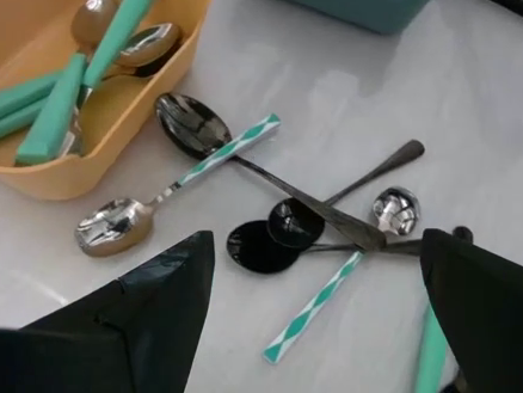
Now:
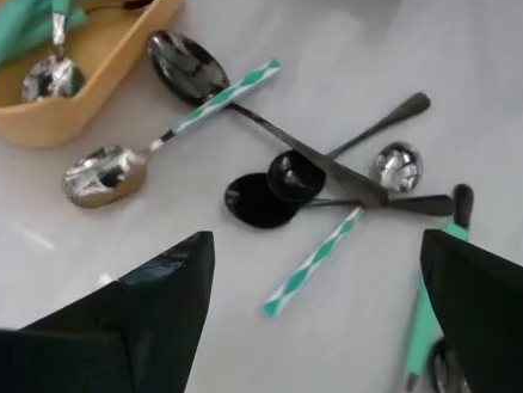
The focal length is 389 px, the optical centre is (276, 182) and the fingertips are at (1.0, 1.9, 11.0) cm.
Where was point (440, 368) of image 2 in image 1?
out of view
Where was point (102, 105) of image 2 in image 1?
[114, 162]
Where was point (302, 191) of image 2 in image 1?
[301, 237]
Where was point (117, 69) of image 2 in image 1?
[129, 128]
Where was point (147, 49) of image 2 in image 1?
[156, 110]
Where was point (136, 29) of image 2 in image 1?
[146, 93]
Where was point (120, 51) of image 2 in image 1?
[130, 113]
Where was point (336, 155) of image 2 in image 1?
[334, 202]
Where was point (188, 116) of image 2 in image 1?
[193, 169]
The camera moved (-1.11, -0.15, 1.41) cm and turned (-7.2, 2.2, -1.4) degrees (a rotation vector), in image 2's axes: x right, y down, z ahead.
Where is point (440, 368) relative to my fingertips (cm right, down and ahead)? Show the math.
Same point in image 1: out of view, so can't triangulate
Depth ~ 25.2 cm
Right of the camera ~ 10.7 cm
Down from the camera ~ 12.2 cm
From the fingertips = (right, down, depth) - fingertips = (10.7, 12.2, 25.2) - (1.0, 1.9, 11.0) = (9.7, 10.3, 14.2) cm
Is that point where the fingertips would close? no
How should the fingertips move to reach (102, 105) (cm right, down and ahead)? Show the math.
Same point in image 1: (114, 162)
Lens distortion: small
With the camera's turn undone = (114, 162) rotated by (7.2, -2.2, 1.4) degrees = (95, 107)
Disparity in x = 95 - 102 = -7 px, too small to triangulate
Depth ~ 26.6 cm
Right of the camera ~ -12.1 cm
Down from the camera ~ -5.3 cm
From the fingertips = (right, down, depth) - fingertips = (-12.1, -5.3, 26.6) - (1.0, 1.9, 11.0) = (-13.1, -7.2, 15.6) cm
Is that point where the fingertips would close? no
